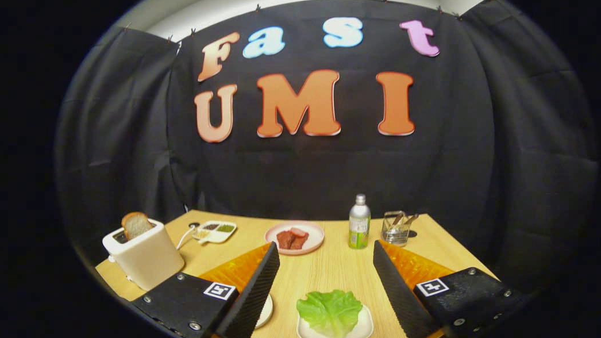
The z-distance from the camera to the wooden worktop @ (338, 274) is 41.1 centimetres.
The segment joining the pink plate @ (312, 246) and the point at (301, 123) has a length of 54.3 centimetres.
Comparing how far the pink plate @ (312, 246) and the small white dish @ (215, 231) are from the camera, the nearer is the pink plate.
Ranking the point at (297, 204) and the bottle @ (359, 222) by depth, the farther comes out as the point at (297, 204).
